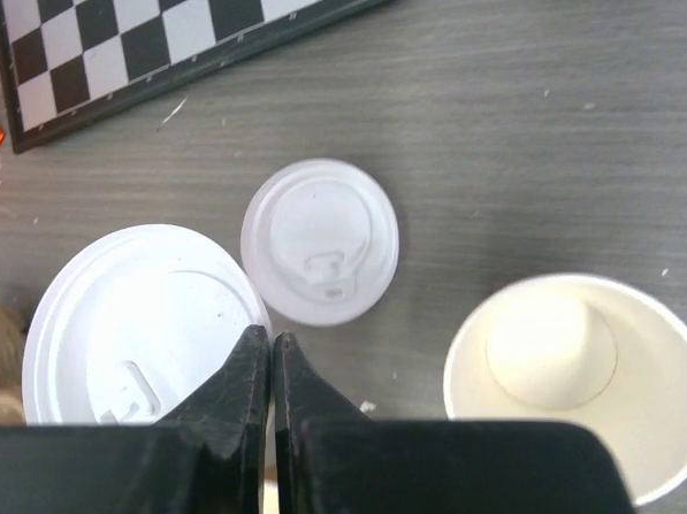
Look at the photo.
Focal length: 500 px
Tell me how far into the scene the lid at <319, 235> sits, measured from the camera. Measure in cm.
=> 29.0
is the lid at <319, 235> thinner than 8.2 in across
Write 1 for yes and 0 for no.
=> 1
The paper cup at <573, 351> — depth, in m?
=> 0.255
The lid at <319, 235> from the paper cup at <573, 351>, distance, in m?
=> 0.148
